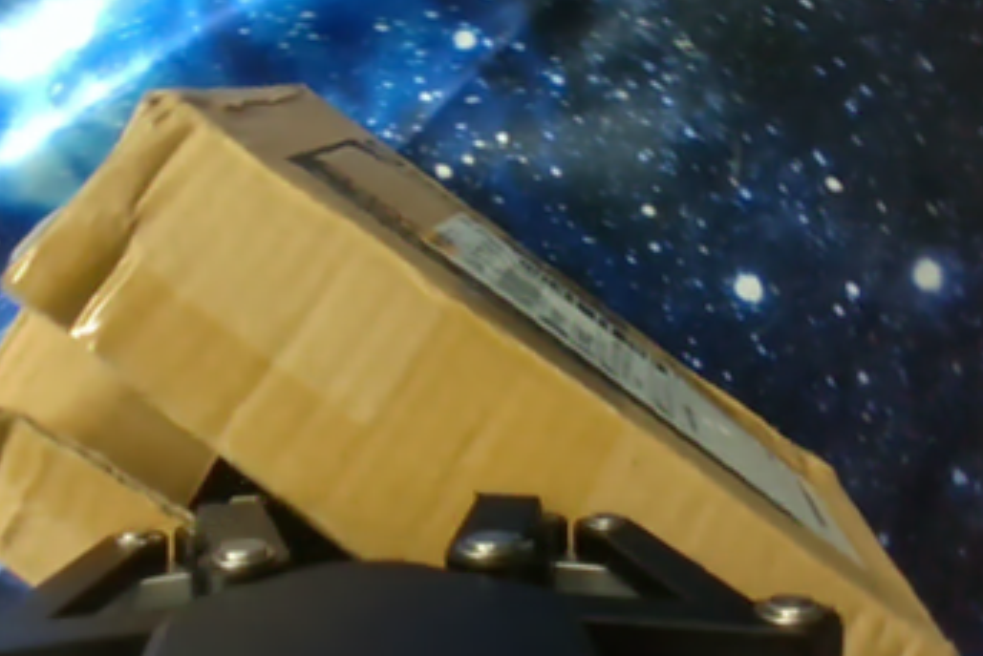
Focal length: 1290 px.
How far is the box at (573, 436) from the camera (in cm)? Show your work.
Real span ~ 21.0 cm
Edge pixels: (74, 200), (919, 599)
Apparent span = sqrt((919 - 74)**2 + (599 - 200)**2) = 934 px
Depth = focal length * real span / apparent span = 1290 * 21.0 / 934 = 29.0 cm
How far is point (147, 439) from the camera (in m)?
0.284
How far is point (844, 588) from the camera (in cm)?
26.8
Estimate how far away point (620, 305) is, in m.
0.409
